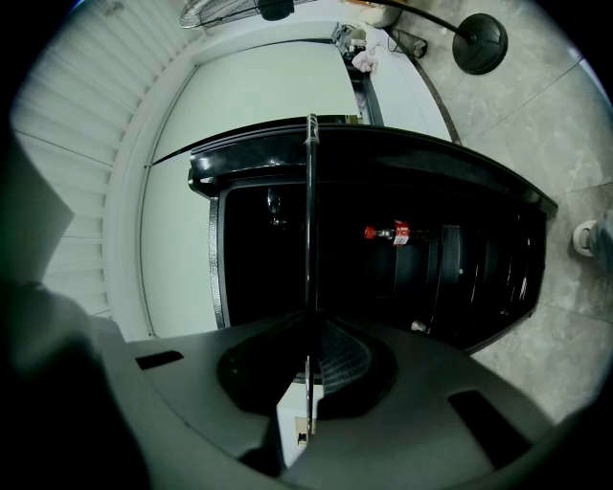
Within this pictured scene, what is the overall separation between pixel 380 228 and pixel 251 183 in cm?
27.7

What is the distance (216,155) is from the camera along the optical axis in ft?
0.489

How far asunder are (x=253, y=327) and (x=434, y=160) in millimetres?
254

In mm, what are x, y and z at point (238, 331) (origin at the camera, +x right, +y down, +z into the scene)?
(-39, 50, 68)

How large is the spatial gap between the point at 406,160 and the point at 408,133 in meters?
0.032

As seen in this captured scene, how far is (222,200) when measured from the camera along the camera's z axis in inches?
8.10

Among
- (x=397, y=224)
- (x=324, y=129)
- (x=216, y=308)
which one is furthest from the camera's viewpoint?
(x=397, y=224)

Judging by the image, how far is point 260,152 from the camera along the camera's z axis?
0.149 meters

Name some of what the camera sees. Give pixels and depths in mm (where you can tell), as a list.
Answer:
- thin glass shelf (309, 239)
- red-capped bottle (389, 232): 298 mm

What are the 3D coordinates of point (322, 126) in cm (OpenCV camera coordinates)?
(1.3, -12.3, 13.0)

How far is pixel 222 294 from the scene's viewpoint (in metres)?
0.210

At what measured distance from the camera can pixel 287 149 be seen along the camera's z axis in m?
0.147

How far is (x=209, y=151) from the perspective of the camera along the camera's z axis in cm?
14.5

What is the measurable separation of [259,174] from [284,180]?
0.038 m

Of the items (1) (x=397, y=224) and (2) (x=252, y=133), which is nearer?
(2) (x=252, y=133)

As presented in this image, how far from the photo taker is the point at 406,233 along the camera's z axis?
28.3 centimetres

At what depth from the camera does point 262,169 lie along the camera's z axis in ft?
0.560

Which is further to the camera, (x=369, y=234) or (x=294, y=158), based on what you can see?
(x=369, y=234)
